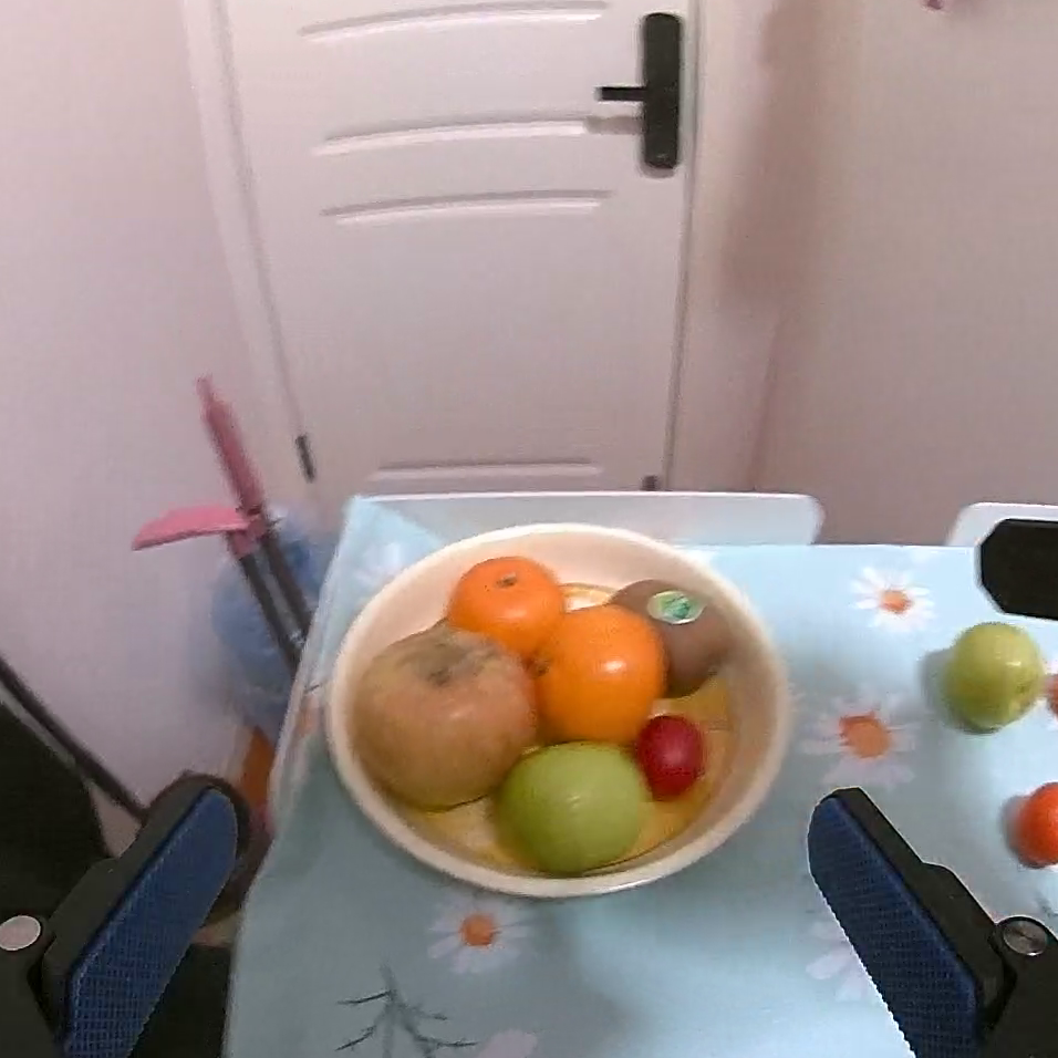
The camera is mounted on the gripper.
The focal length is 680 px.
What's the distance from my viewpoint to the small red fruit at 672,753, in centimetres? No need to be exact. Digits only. 27
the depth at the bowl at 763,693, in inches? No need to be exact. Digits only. 11
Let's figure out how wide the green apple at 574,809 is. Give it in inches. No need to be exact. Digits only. 2
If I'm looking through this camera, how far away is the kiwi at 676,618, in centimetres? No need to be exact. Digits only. 30
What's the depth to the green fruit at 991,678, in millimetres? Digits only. 271
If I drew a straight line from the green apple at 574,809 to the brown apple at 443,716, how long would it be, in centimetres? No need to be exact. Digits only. 6
